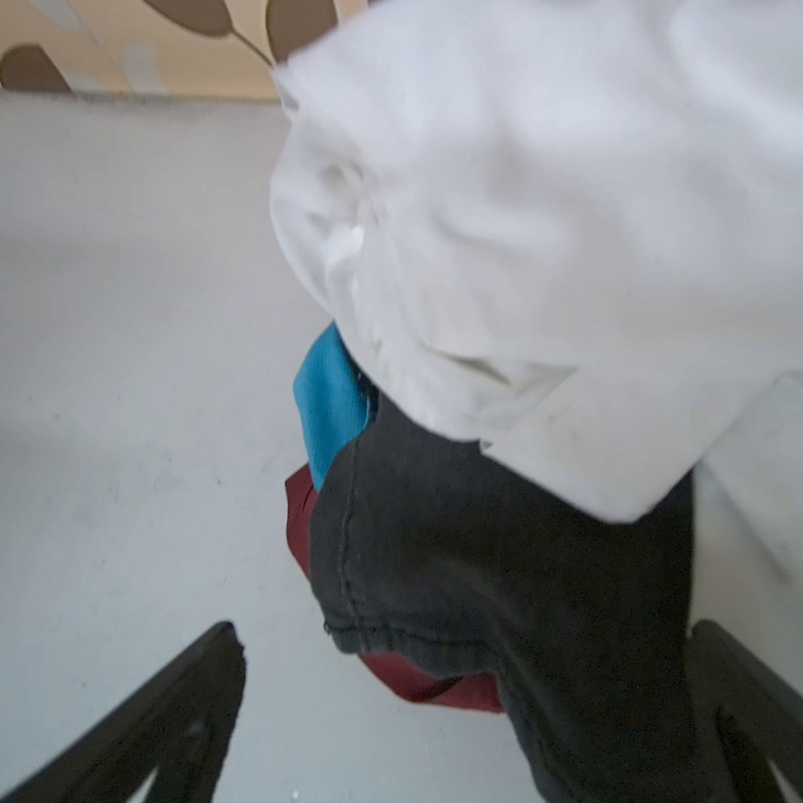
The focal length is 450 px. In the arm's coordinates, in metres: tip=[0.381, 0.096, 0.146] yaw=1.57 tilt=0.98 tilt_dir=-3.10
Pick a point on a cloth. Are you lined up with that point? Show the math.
Cloth: pixel (608, 210)
Spot straight below the gripper: (471, 656)
Offset right in the image ≈ 0.047 m
Offset up in the image ≈ 0.107 m
Image right, in the arm's axes = (cos(yaw), sin(yaw)) = (cos(1.57), sin(1.57)) = (0.001, 1.000)
Image up, in the arm's axes = (-sin(yaw), cos(yaw)) = (-1.000, 0.001)
Move = offset right × image right + offset up × image up = 0.047 × (0.001, 1.000) + 0.107 × (-1.000, 0.001) = (-0.107, 0.047) m
Goal = tip + move = (0.381, 0.096) + (-0.107, 0.047) = (0.274, 0.143) m
Distance to move = √((-0.107)² + 0.047²) = 0.117 m
Lined up (within 0.02 m)? 0.117 ≥ 0.02, so no
